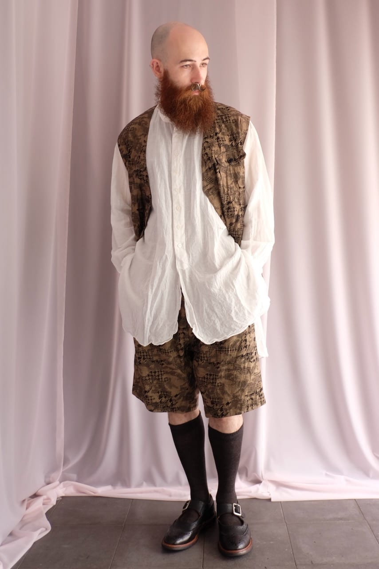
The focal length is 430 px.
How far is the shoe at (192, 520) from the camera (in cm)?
156.3
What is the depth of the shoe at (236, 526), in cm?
154.9
